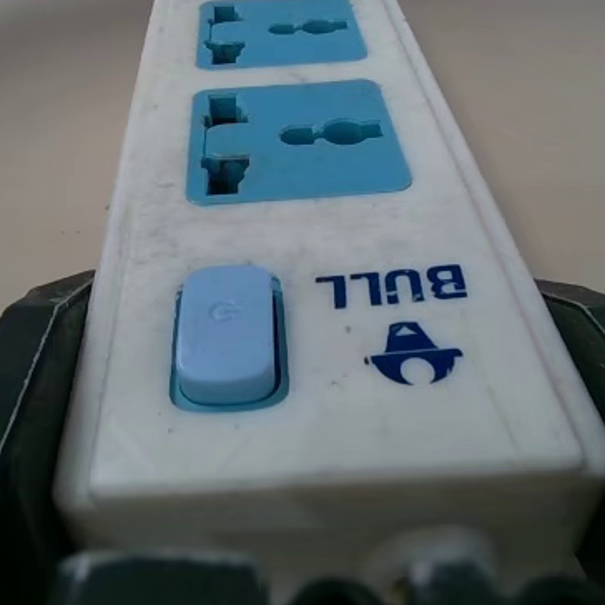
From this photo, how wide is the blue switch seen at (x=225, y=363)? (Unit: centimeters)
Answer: That'd be about 1.1 centimeters.
